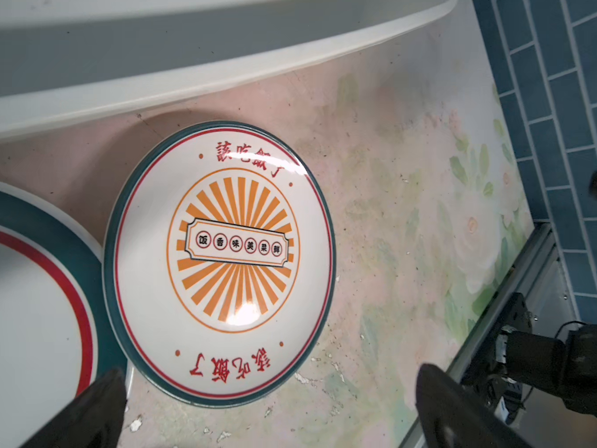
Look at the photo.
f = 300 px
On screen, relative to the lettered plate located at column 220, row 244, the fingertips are lower.
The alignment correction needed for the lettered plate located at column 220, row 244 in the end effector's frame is 3.4 cm left and 3.6 cm down.
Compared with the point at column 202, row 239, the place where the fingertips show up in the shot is lower.
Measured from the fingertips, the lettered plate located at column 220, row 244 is 13.6 cm away.
